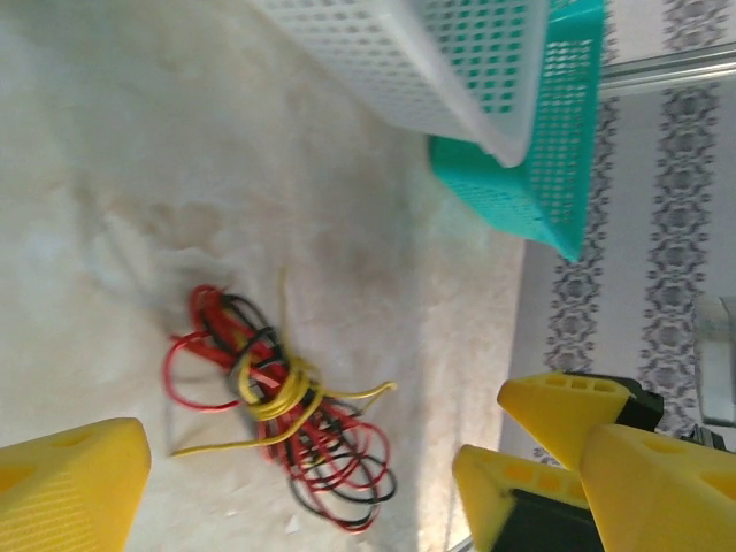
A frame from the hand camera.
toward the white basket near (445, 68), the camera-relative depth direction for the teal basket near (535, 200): closer
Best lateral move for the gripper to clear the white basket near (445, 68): left.
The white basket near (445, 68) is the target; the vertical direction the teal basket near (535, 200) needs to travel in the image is up.
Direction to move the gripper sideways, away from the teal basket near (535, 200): left.
